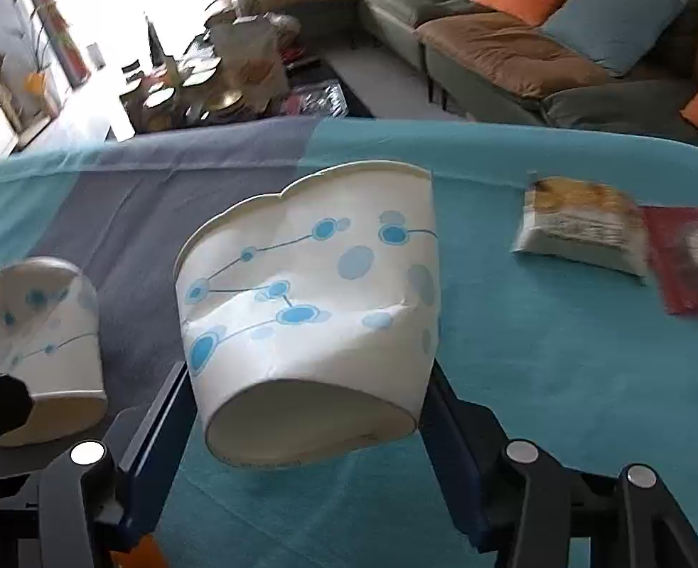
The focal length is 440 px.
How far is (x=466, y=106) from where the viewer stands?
130.4cm

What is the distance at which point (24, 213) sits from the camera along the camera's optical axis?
25.4 cm

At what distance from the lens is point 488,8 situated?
136.6cm

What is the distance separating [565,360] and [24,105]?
12.054 ft

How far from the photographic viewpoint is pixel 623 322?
0.15m

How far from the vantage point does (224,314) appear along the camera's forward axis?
0.10 meters

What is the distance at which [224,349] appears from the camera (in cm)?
8.7

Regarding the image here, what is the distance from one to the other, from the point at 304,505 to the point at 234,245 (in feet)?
0.28

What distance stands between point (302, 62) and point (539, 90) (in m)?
0.63

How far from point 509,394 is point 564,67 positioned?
1.16m

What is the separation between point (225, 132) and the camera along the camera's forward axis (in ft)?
0.87

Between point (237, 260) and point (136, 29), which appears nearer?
point (237, 260)

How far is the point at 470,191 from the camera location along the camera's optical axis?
204mm

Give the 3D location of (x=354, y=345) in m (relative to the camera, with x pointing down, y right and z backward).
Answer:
(0.012, 0.001, -0.085)

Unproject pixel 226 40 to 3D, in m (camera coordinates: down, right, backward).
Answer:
(-0.577, -0.279, -0.892)

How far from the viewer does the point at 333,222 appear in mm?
113

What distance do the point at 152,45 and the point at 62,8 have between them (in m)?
2.43

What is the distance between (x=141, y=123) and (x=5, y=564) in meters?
1.12

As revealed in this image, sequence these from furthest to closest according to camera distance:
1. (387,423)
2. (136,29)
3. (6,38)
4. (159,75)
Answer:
(136,29) > (6,38) > (159,75) > (387,423)

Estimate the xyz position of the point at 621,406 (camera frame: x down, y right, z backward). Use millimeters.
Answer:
(44, 98, -130)

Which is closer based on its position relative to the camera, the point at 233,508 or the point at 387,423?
the point at 387,423

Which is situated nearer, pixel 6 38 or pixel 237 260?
pixel 237 260

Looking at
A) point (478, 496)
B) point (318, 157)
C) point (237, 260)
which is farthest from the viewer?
point (318, 157)
